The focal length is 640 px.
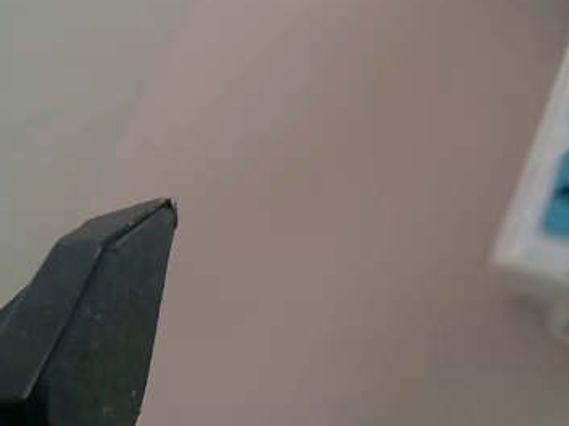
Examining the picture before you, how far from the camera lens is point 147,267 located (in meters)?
0.091

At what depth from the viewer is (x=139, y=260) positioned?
87 millimetres

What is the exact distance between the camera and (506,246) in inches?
7.84

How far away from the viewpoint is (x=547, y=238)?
0.636 feet

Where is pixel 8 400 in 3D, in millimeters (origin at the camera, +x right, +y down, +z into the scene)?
(-25, 17, 60)

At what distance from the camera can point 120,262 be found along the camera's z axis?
0.079 metres

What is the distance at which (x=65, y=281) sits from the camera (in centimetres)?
7.1

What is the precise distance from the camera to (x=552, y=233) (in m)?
0.194

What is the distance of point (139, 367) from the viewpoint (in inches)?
3.50

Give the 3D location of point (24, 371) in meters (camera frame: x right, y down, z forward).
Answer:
(-0.024, 0.015, 0.062)

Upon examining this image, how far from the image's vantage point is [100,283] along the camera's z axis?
7.3 cm
